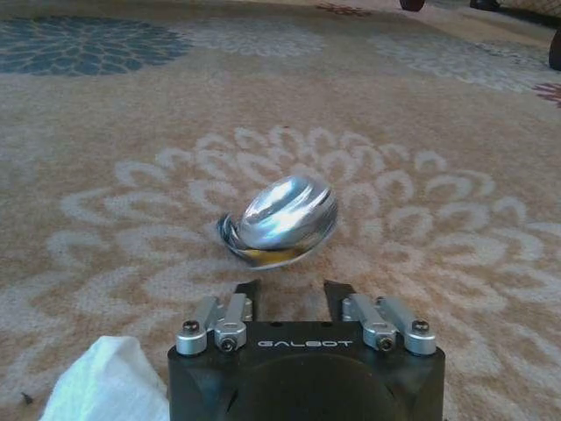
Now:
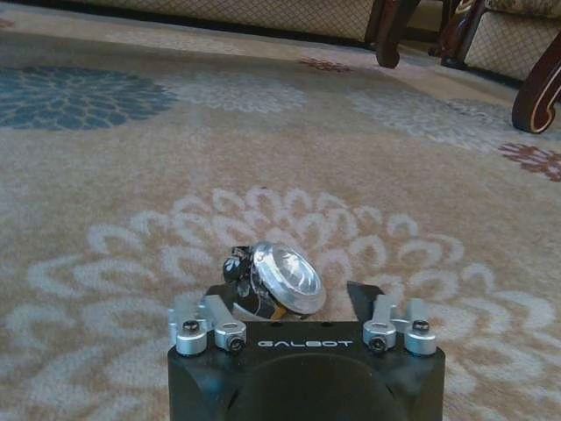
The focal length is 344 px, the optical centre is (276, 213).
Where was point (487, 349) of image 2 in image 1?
[519, 274]
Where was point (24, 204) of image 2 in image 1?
[51, 143]
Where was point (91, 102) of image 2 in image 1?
[106, 49]
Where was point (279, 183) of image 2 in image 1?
[301, 123]
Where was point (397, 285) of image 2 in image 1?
[426, 216]
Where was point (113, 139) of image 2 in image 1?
[131, 84]
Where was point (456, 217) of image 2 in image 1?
[486, 154]
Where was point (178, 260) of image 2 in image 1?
[204, 192]
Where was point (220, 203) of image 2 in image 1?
[243, 141]
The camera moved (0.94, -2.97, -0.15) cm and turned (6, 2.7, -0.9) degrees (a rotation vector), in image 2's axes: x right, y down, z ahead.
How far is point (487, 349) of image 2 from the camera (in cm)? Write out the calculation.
In image 1: (519, 274)
Lens distortion: small
Without the rotation = (519, 274) rotated by (-6, -2.7, 0.9) degrees = (500, 313)
Disparity in y = 313 − 349 = -36 px
Pixels from centre = 313 − 213 = 100 px
Depth = (focal length × move down − pixels from centre × move ahead) / disparity = (344 × (-2.97) − 100 × (-0.15)) / (-36) = (-1021.68 − (-15)) / (-36) = -1006.68 / (-36) = 28.0 cm
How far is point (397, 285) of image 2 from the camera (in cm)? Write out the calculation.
In image 1: (426, 216)
Lens distortion: small
Without the rotation = (426, 216) rotated by (-6, -2.7, 0.9) degrees = (408, 254)
Disparity in y = 254 − 285 = -31 px
Pixels from centre = 254 − 213 = 41 px
Depth = (focal length × move down − pixels from centre × move ahead) / disparity = (344 × (-2.97) − 41 × (-0.15)) / (-31) = (-1021.68 − (-6.15)) / (-31) = -1015.53 / (-31) = 32.8 cm
